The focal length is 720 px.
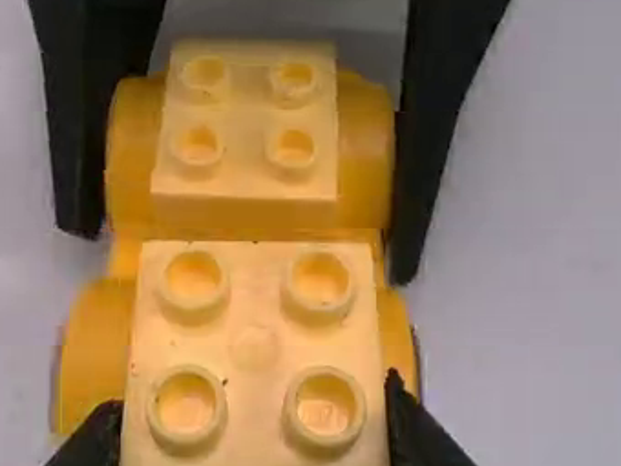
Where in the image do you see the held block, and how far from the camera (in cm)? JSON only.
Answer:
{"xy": [251, 461], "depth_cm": 8.5}

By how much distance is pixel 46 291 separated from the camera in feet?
0.491

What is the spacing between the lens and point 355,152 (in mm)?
132

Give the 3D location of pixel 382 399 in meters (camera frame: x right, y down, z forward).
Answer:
(0.009, 0.021, 0.092)

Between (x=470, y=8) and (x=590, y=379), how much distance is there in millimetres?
78

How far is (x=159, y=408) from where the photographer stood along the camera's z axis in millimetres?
87

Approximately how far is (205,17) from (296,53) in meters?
0.068

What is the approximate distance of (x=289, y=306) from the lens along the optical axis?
0.095 m

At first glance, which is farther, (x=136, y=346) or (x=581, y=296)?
(x=581, y=296)

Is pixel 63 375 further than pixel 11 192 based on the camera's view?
No

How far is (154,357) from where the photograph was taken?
0.092 metres

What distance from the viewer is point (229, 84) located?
0.131 metres

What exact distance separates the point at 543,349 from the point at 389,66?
0.081 metres

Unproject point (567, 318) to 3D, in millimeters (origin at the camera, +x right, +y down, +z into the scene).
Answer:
(53, 18, 155)

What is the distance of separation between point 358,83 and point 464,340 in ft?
0.186

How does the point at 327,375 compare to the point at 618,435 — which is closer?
the point at 327,375

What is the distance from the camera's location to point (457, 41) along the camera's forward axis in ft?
0.401

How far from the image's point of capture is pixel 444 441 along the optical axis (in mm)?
81
